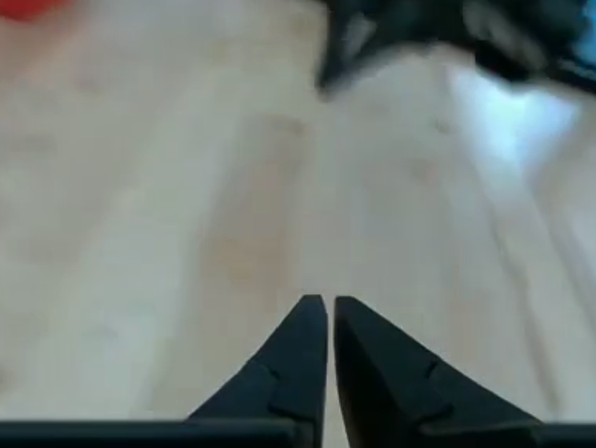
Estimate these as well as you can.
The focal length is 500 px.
- nearer to lens (point (587, 268) / point (141, 410)): point (141, 410)
- depth at point (152, 27): 406 millimetres
- point (412, 292) camera depth: 274 millimetres
- point (483, 239) z distance from camera: 332 millimetres
- depth margin point (232, 113) over point (59, 179): 97 millimetres
- estimated 3D distance, point (141, 410) to point (587, 268): 304 millimetres
